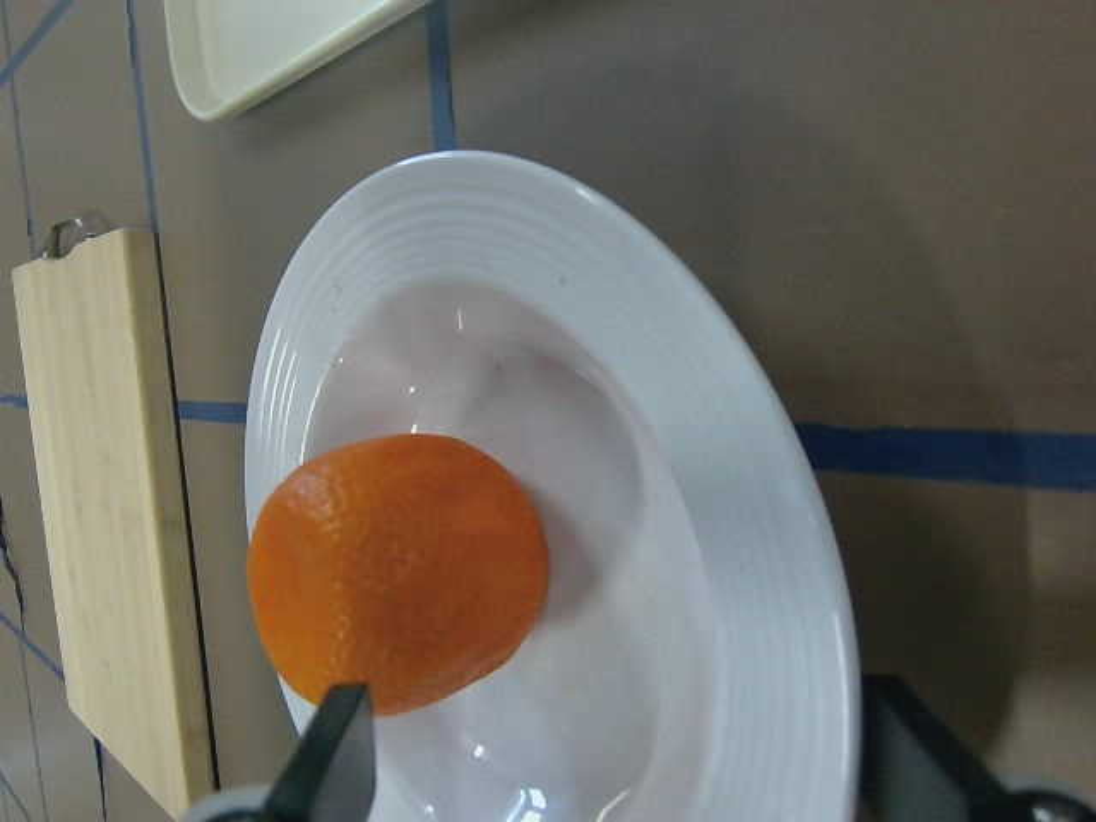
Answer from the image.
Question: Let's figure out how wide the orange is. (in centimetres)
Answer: 7.6 cm.

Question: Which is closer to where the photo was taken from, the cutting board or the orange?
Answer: The orange.

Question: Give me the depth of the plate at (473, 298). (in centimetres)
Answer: 20.3 cm.

